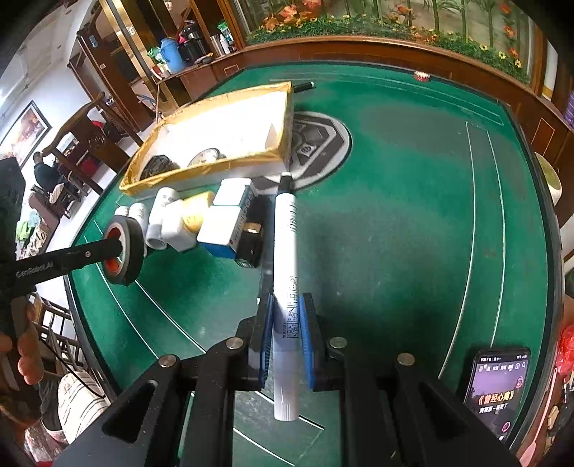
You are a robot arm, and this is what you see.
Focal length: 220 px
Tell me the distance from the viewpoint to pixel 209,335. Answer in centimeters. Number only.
18.2
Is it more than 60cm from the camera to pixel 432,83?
no
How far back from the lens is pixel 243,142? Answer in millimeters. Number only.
246
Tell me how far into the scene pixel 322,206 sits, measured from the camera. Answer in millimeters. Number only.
222
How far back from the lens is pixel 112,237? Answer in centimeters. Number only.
16.1
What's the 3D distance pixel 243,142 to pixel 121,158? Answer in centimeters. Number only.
91.9
